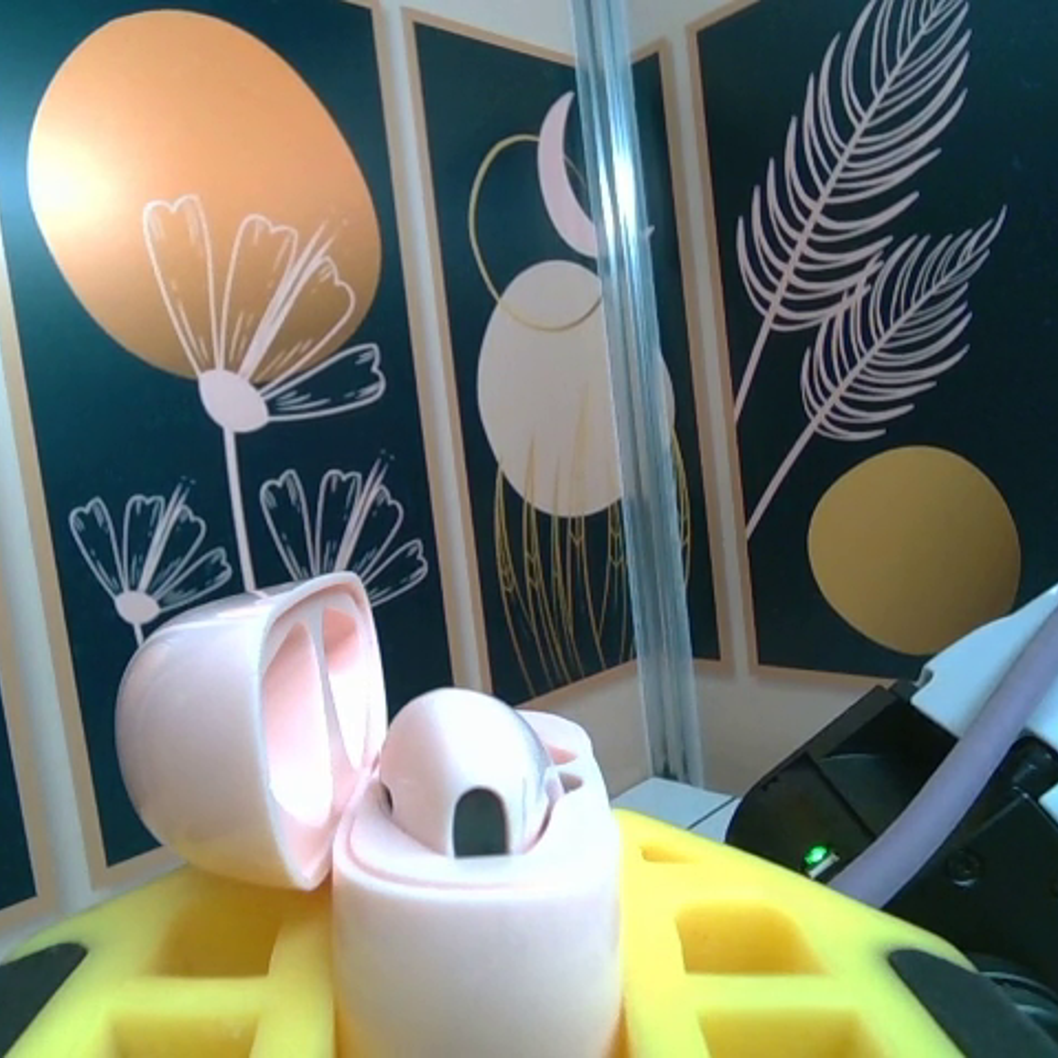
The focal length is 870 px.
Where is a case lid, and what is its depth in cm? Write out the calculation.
Location: (250, 706)
Opposite edges: (228, 600), (286, 887)
Size in the image = √((286 − 228)² + (887 − 600)²) = 293 px
Real size ≈ 2.2 cm
Depth = focal length × real size ÷ size in the image = 870 × 2.2 ÷ 293 = 6.5 cm
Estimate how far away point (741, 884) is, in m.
0.07
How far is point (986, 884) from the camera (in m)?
0.15
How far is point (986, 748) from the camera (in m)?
0.16
